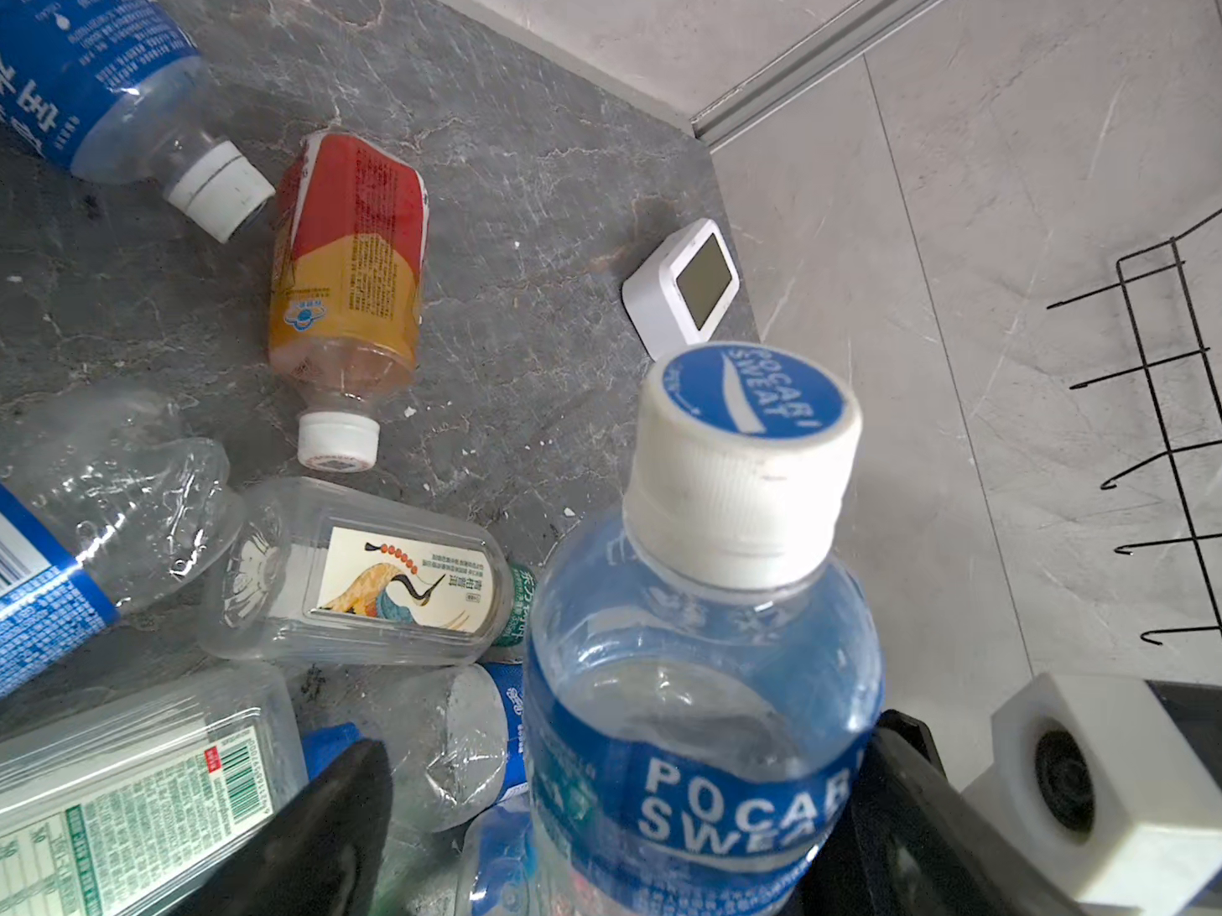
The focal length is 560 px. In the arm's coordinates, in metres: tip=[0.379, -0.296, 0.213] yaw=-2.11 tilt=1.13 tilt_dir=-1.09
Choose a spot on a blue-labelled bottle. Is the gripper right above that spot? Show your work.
Blue-labelled bottle: pixel (649, 804)
Where the gripper would land: (294, 752)
Offset right in the image: about -0.008 m (as if seen from straight overhead; perspective puts the point's pixel right of the landing spot)
Offset up in the image: about -0.002 m
Image right, in the arm's axes = (cos(yaw), sin(yaw)) = (cos(-2.11), sin(-2.11)) = (-0.513, -0.858)
Image up, in the arm's axes = (-sin(yaw), cos(yaw)) = (0.858, -0.513)
Move = offset right * image right + offset up * image up = -0.008 * (-0.513, -0.858) + (-0.002) * (0.858, -0.513) = (0.002, 0.008) m
New position = tip + move = (0.379, -0.296) + (0.002, 0.008) = (0.381, -0.288) m
Length of the move = sqrt(0.002^2 + 0.008^2) = 0.008 m
Lined up (within 0.02 m)? 0.008 < 0.02, so yes
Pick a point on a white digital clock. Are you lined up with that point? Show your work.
White digital clock: pixel (683, 287)
Where the gripper would land: (294, 752)
Offset right in the image: about 0.233 m
Offset up in the image: about 0.312 m
Image right, in the arm's axes = (cos(yaw), sin(yaw)) = (cos(-2.11), sin(-2.11)) = (-0.513, -0.858)
Image up, in the arm's axes = (-sin(yaw), cos(yaw)) = (0.858, -0.513)
Move = offset right * image right + offset up * image up = 0.233 * (-0.513, -0.858) + 0.312 * (0.858, -0.513) = (0.148, -0.360) m
New position = tip + move = (0.379, -0.296) + (0.148, -0.360) = (0.527, -0.656) m
Length of the move = sqrt(0.148^2 + (-0.360)^2) = 0.389 m
Lined up (within 0.02 m)? 0.389 >= 0.02, so no
